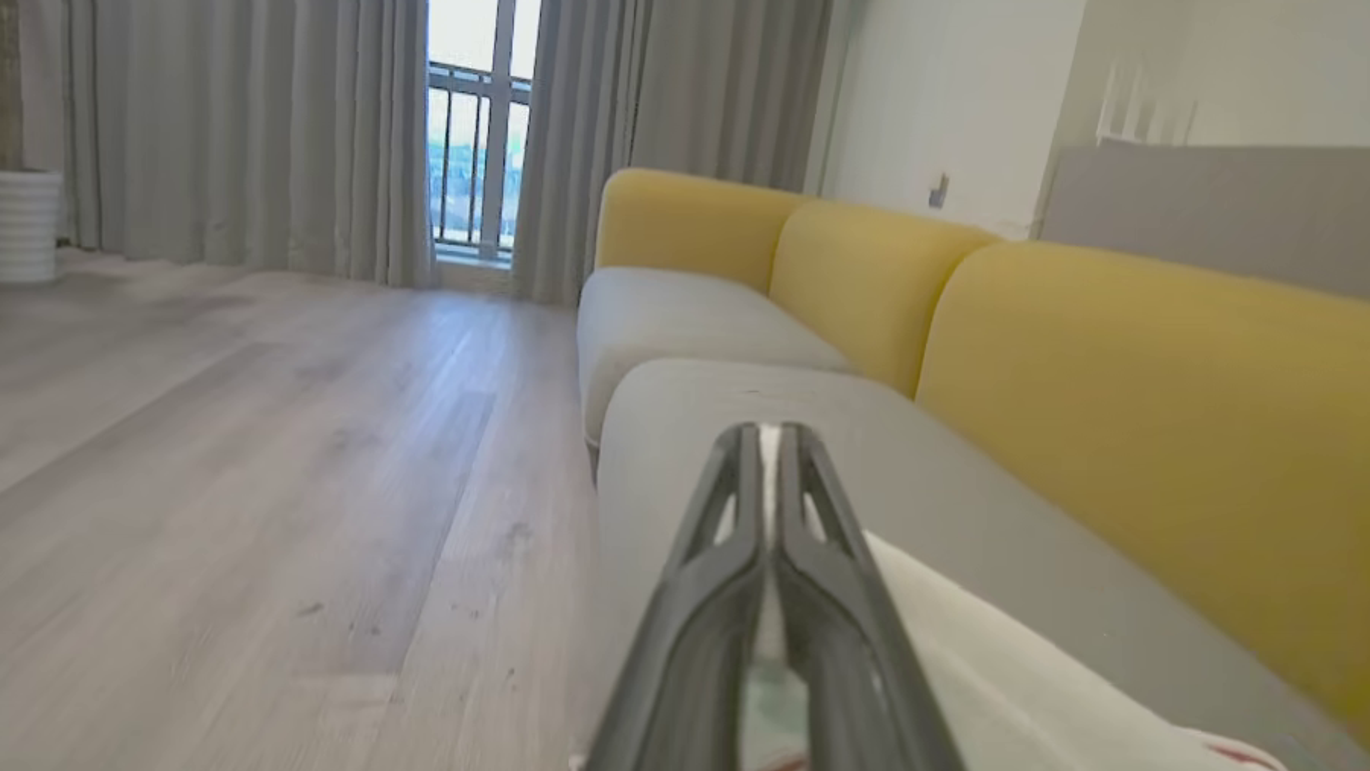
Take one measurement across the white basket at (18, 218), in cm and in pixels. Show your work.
Actual size: about 34.8 cm
Edges: (16, 283), (21, 172)
Apparent size = sqrt((21 - 16)^2 + (283 - 172)^2) = 111 px
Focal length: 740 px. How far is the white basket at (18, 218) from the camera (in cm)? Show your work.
Depth = focal length * actual size / apparent size = 740 * 34.8 / 111 = 232.0 cm
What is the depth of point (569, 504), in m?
1.529
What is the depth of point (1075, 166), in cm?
162.1
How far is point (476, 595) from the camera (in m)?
1.172
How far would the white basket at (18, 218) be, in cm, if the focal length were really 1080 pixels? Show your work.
Depth = focal length * actual size / apparent size = 1080 * 34.8 / 111 = 338.6 cm
